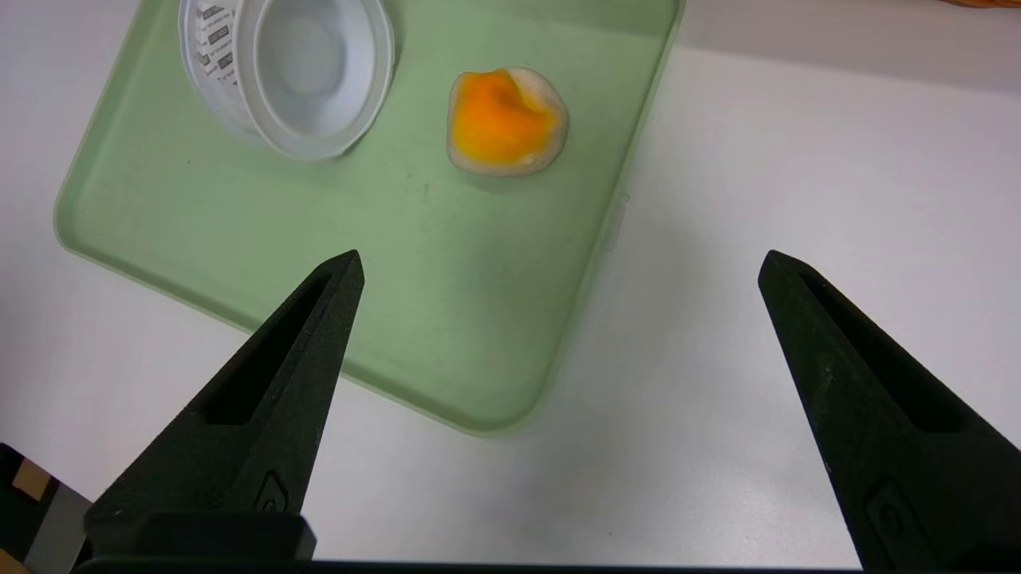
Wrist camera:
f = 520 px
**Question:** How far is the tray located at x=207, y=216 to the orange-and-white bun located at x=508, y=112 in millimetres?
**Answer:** approximately 222 mm

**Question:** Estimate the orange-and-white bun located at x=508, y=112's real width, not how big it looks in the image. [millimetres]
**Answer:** approximately 59 mm

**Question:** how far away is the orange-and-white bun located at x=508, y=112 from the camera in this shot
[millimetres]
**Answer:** approximately 246 mm

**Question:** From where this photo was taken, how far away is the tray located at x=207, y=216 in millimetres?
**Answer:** approximately 339 mm

